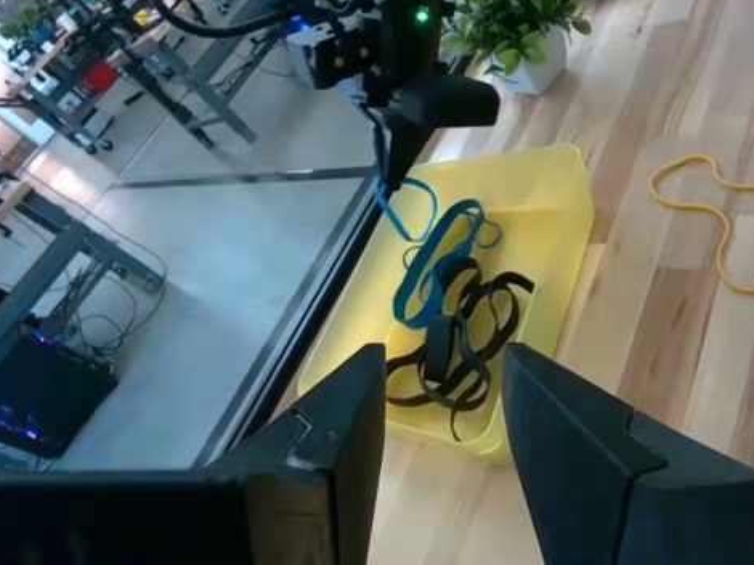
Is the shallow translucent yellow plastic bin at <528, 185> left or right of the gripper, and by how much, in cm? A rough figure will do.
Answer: 10 right
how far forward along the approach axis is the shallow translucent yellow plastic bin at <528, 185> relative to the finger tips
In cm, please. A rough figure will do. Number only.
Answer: 38
